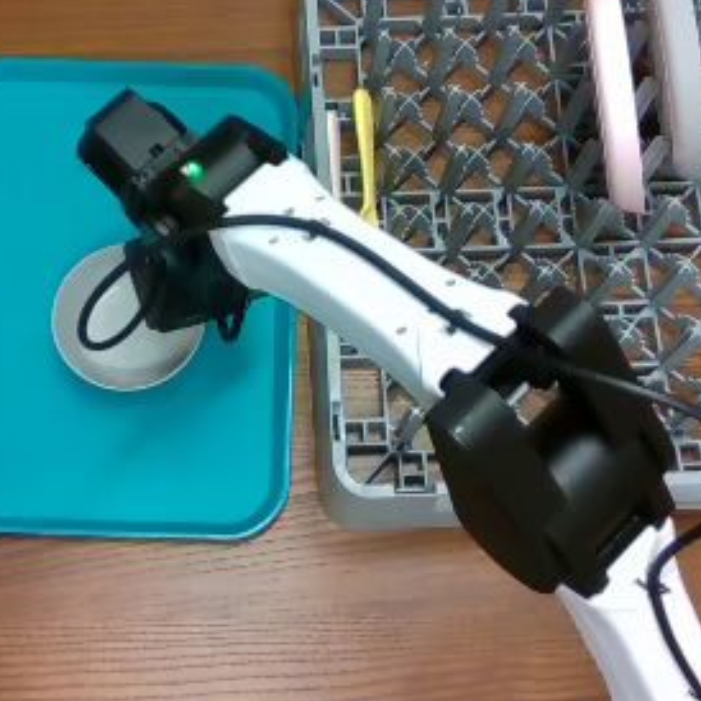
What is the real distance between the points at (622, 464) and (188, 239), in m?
0.258
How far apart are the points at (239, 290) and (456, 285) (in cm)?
28.6
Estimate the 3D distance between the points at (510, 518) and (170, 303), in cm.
35.5
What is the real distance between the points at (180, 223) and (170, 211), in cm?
0.9
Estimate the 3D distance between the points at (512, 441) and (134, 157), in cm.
30.7
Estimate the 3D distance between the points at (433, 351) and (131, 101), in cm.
28.1
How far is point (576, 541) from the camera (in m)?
0.536
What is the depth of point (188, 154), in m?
0.655
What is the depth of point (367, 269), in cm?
56.9
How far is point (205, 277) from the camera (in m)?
0.740
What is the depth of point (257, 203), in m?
0.616
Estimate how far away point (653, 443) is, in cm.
54.6
